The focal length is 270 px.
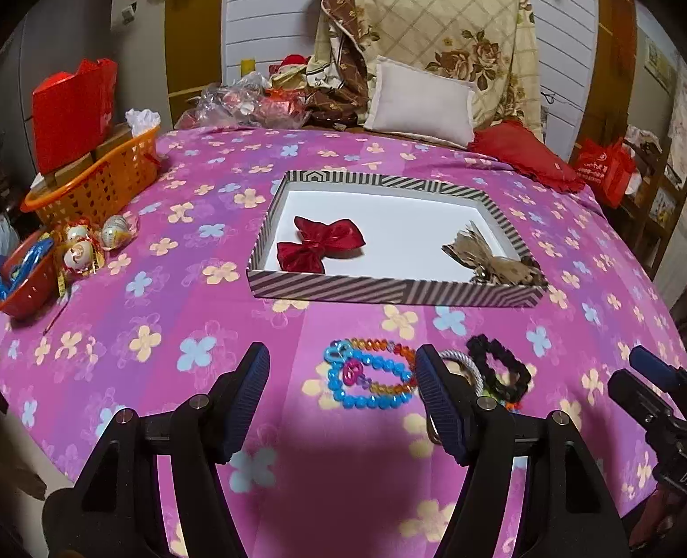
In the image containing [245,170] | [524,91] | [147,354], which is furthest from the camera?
[524,91]

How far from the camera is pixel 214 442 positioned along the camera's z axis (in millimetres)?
60

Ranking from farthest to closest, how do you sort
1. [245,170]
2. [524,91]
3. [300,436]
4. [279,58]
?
[279,58] → [524,91] → [245,170] → [300,436]

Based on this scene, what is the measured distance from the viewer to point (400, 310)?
263mm

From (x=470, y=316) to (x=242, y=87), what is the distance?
1.04 metres

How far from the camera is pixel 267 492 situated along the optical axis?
0.14 meters

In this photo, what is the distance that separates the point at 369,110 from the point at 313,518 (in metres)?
1.06

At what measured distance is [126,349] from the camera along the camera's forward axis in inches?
7.90

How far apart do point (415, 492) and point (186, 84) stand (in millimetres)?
1582

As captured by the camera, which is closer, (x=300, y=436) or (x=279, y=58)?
(x=300, y=436)

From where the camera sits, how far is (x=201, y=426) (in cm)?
6.4

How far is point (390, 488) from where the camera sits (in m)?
0.15

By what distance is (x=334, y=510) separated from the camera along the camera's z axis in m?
0.13

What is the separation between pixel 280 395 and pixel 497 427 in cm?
16.9

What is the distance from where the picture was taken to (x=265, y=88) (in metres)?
0.81

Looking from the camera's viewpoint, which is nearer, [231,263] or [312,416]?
[312,416]

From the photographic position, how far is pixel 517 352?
231mm

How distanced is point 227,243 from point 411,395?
26.9 cm

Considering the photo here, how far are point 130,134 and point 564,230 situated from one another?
898 mm

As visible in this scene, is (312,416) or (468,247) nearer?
(312,416)

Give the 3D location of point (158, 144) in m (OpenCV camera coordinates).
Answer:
(-0.507, -0.375, 0.562)

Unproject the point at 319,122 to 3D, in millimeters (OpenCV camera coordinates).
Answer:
(-85, -549, 850)

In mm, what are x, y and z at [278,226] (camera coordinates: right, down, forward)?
(-84, -68, 342)
